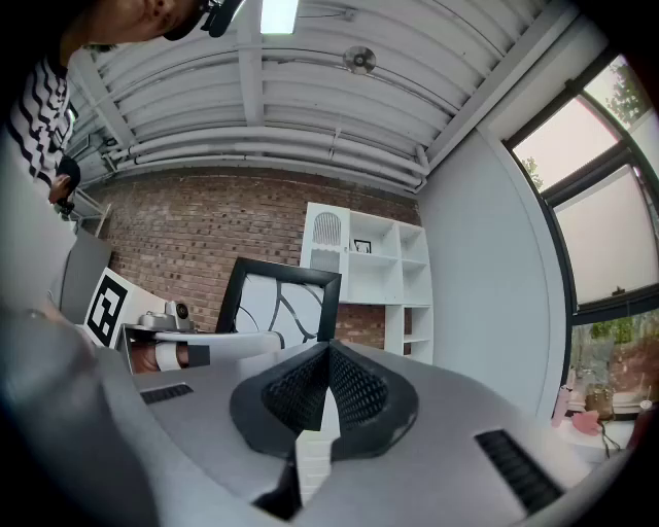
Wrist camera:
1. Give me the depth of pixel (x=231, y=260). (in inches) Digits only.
44.0
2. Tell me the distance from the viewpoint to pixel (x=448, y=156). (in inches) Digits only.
47.7
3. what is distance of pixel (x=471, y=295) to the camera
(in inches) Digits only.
38.0
